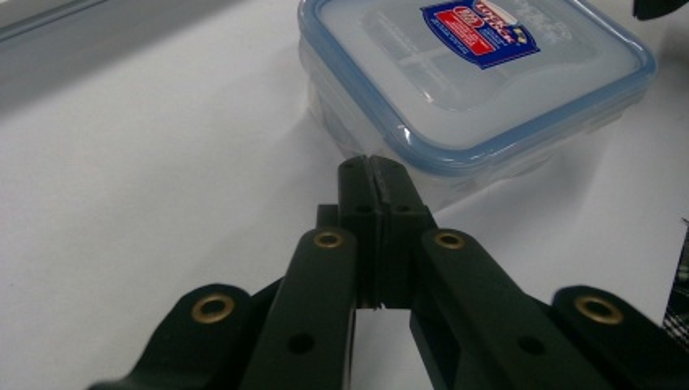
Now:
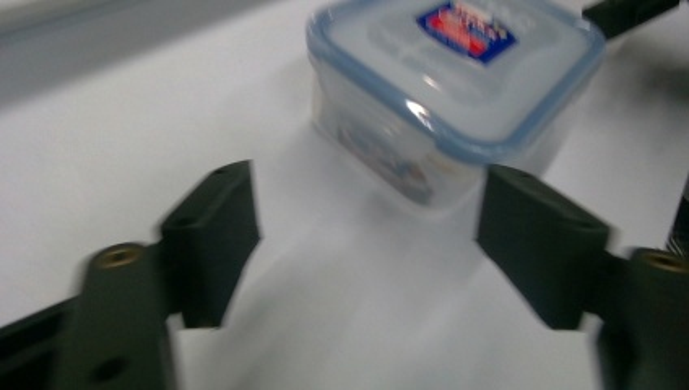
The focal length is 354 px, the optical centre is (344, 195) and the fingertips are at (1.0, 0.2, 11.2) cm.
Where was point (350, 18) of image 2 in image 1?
[350, 0]
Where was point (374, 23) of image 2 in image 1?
[374, 8]
